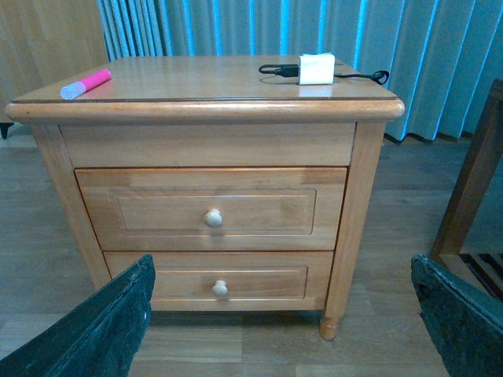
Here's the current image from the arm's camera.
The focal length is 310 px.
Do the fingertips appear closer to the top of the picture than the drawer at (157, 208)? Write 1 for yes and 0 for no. 0
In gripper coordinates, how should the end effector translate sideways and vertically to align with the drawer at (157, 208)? 145 mm left and 176 mm down
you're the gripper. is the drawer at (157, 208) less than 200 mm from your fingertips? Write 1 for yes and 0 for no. 0
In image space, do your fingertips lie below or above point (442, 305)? above
